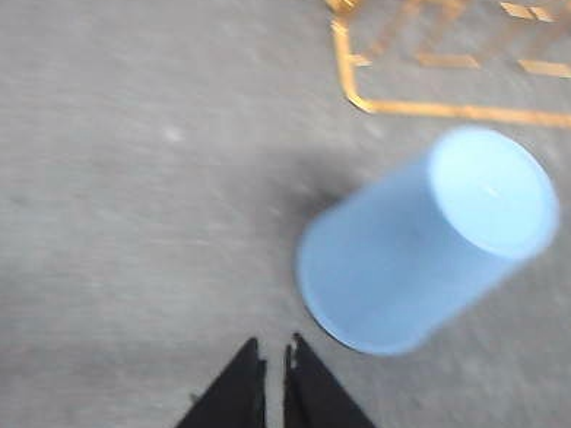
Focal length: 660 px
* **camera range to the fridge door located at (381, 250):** not visible
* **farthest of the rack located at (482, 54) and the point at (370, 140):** the rack located at (482, 54)
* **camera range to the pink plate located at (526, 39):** not visible
